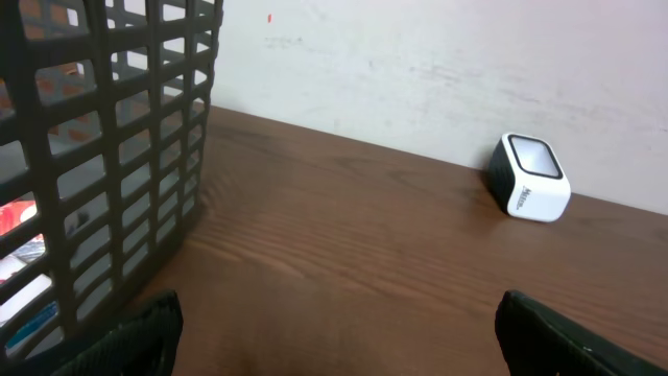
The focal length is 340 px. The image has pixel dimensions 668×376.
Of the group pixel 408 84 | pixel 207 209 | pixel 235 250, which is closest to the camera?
pixel 235 250

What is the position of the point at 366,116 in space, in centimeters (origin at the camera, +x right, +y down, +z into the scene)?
(5.3, -12.8, 60.0)

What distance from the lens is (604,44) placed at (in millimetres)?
489

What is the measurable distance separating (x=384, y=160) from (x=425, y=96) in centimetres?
12.7

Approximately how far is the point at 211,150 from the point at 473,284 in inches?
14.89

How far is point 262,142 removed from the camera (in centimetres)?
53.4

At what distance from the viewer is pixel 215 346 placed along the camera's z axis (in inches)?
9.73

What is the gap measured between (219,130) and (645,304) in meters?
0.604

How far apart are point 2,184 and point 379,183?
0.421m

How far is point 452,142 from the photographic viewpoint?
0.597 meters

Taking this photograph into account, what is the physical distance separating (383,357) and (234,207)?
223 mm

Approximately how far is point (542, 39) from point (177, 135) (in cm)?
52.4

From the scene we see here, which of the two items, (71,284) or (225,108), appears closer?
(71,284)

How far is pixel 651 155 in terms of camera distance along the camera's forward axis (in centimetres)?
55.9

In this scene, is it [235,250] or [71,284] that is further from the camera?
[235,250]

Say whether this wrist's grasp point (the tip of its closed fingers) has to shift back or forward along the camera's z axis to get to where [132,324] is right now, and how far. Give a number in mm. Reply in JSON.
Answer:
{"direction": "back", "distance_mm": 21}

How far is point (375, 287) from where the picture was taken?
1.070 feet

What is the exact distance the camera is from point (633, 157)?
1.853 feet

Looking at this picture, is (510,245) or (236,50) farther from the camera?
(236,50)

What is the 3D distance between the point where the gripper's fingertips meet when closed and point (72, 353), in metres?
0.058

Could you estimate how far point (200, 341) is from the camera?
0.813 ft

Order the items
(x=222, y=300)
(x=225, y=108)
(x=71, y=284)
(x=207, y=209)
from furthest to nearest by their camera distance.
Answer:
(x=225, y=108) → (x=207, y=209) → (x=222, y=300) → (x=71, y=284)

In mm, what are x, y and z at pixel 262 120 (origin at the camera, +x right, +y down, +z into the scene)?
(-133, -122, 606)

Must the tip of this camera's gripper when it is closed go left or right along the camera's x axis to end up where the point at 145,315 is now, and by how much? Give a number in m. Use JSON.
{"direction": "left", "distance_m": 0.044}

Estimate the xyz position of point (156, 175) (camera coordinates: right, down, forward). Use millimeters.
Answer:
(-121, -9, 226)

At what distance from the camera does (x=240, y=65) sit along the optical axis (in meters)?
0.588

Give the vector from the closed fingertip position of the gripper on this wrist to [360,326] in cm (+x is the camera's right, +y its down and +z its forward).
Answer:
(2.1, 8.3, 19.2)
